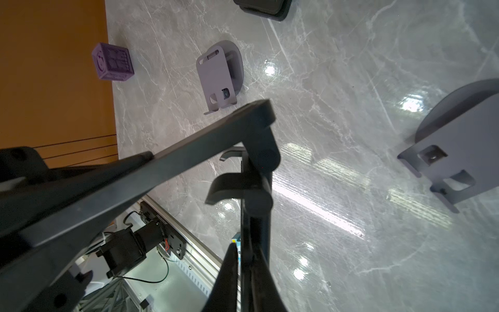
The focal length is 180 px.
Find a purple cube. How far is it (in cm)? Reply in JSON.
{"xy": [111, 56], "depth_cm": 38.2}
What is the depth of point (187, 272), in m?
0.491
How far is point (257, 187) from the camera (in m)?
0.073
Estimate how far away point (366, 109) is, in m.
0.195
